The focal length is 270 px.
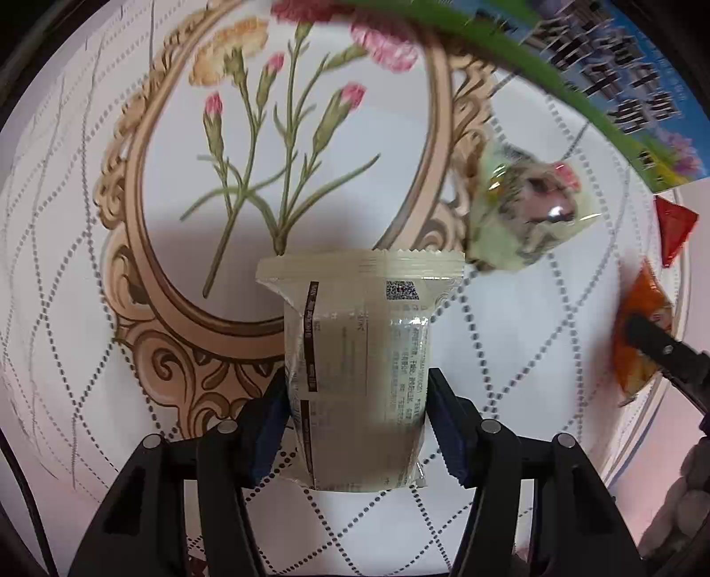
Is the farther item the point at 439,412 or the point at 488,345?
the point at 488,345

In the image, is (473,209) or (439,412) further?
(473,209)

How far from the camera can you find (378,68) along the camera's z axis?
0.109 meters

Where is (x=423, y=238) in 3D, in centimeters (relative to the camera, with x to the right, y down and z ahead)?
(3.2, -3.0, 12.4)

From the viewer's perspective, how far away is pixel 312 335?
0.083 metres

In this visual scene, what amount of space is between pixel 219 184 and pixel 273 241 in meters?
0.040

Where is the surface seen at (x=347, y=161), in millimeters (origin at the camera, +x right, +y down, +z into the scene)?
(-4, -66, 116)

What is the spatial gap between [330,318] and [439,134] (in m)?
0.111

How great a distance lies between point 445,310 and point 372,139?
92 mm

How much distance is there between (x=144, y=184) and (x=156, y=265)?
46mm

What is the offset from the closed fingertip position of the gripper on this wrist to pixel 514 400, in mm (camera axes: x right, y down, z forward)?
(92, 22, 1)

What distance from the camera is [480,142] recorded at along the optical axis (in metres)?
0.120

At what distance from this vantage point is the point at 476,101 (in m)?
0.116

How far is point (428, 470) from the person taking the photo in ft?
0.442

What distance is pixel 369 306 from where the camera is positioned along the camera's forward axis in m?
0.083

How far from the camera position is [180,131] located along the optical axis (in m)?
0.102

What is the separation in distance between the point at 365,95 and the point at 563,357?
0.617ft

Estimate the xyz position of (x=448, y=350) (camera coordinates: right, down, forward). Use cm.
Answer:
(4.6, 2.5, 12.9)

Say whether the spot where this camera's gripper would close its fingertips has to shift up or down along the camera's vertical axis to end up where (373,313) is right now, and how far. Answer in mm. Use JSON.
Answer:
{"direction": "up", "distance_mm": 31}

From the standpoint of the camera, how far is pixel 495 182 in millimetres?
120

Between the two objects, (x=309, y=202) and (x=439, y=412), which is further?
(x=309, y=202)

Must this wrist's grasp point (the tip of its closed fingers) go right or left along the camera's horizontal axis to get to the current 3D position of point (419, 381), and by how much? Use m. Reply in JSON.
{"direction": "right", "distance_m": 0.022}

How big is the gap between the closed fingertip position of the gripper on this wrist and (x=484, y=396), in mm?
73

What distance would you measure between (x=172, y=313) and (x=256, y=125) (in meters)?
0.102

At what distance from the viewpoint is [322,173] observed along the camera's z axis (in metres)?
0.116
